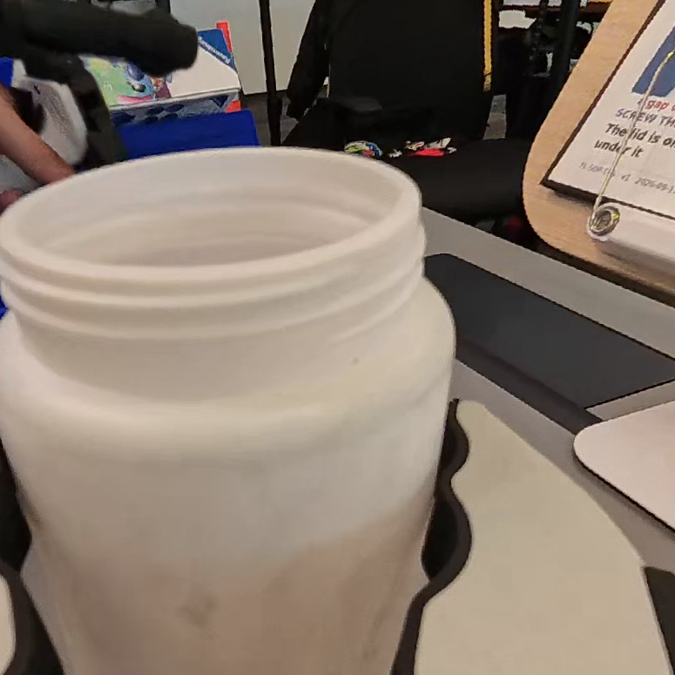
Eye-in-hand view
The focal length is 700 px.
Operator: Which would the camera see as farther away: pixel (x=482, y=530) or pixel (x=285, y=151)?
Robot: Pixel (x=285, y=151)
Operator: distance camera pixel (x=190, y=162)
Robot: 0.122 m
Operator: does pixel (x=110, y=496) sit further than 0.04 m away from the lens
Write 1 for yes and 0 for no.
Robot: 1
